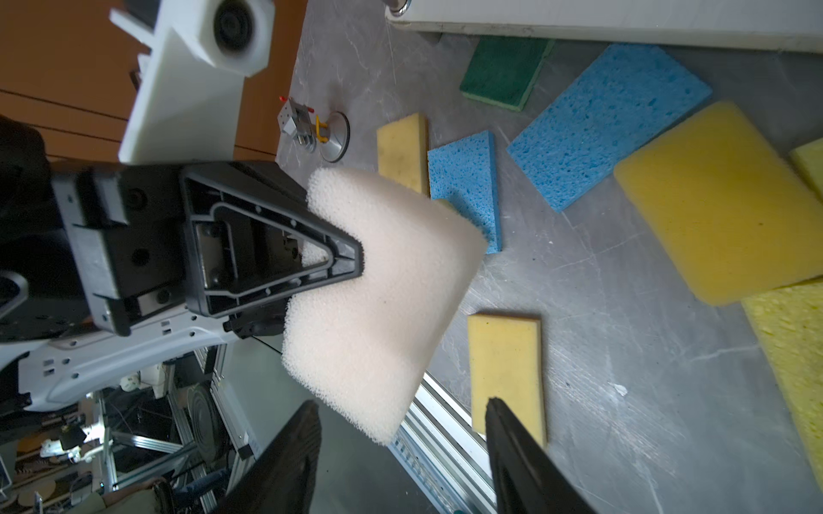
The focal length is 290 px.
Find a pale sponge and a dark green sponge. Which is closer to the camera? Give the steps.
Pale sponge: pixel (367, 325), depth ≈ 12.6 cm
Dark green sponge: pixel (507, 59), depth ≈ 27.8 cm
Comparison: 12.6 < 27.8
Answer: pale sponge
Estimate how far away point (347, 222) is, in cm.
12.0
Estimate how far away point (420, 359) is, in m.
0.12
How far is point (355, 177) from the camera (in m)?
0.12
